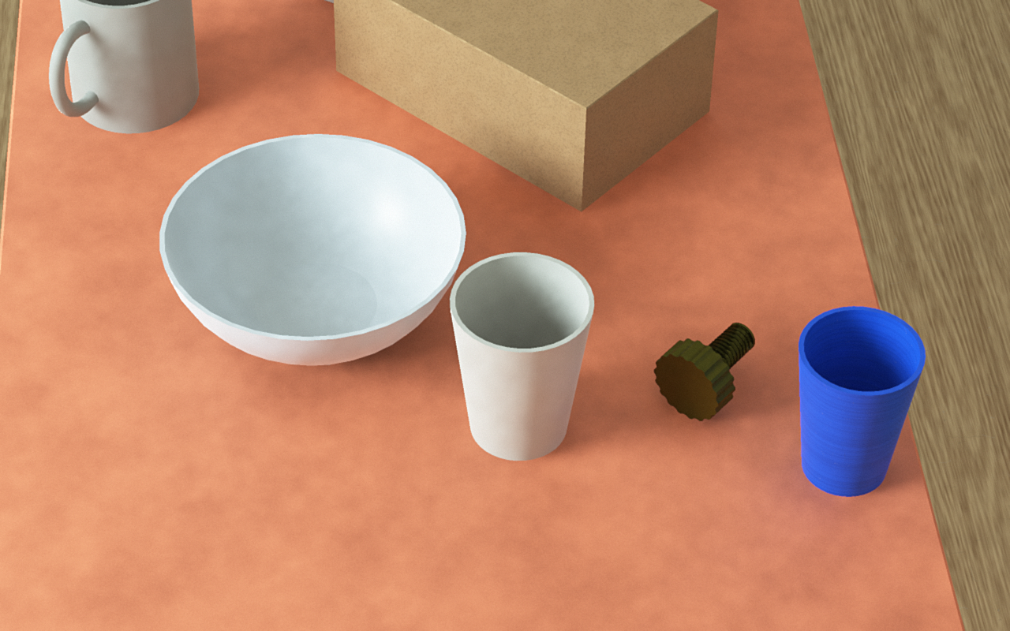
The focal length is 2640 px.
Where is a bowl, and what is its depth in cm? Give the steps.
Pixel: (312, 247)
Edge pixels: (163, 259), (464, 240)
Size in pixels = √((464 − 163)² + (259 − 240)²) = 302 px
True size ≈ 18.5 cm
Distance = focal length × true size ÷ size in pixels = 2640 × 18.5 ÷ 302 = 161.7 cm
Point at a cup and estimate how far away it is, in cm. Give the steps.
Pixel: (851, 420)
Edge pixels: (862, 307), (862, 494)
Size in pixels = 494 − 307 = 187 px
True size ≈ 11.2 cm
Distance = focal length × true size ÷ size in pixels = 2640 × 11.2 ÷ 187 = 158.1 cm
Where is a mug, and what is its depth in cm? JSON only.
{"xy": [126, 63], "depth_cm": 174.0}
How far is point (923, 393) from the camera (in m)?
2.781
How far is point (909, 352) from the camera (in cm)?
152.2
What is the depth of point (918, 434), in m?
2.739
